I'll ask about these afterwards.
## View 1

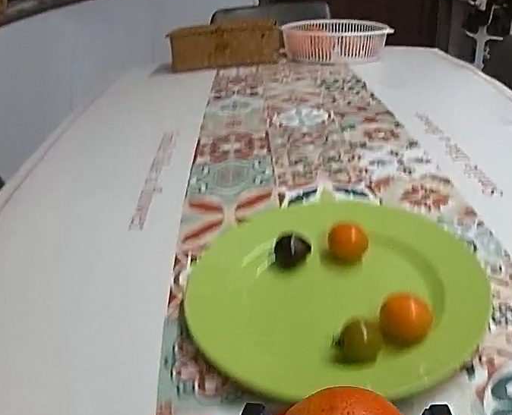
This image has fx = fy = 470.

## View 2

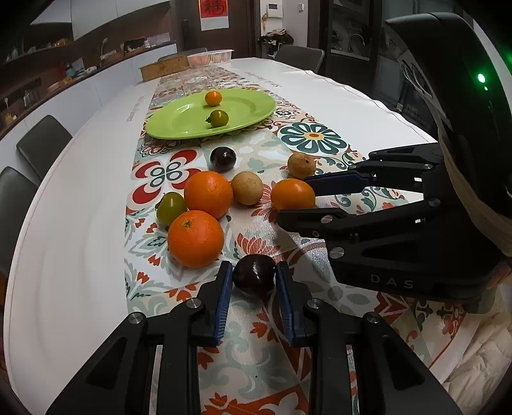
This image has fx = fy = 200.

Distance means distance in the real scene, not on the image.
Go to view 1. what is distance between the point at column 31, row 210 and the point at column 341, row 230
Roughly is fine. roughly 15 inches
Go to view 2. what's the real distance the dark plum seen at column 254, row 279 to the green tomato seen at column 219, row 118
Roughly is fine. roughly 9 inches
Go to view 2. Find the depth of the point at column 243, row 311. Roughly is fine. roughly 5 inches
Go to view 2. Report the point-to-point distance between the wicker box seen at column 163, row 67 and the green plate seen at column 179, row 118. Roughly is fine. roughly 33 inches
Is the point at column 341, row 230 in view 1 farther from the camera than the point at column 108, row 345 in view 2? yep
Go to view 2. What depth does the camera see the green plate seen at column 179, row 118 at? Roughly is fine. roughly 12 inches
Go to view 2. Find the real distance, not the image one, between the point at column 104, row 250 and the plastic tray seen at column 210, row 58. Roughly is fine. roughly 43 inches
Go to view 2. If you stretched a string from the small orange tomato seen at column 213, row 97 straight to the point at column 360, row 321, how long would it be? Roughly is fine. roughly 15 inches
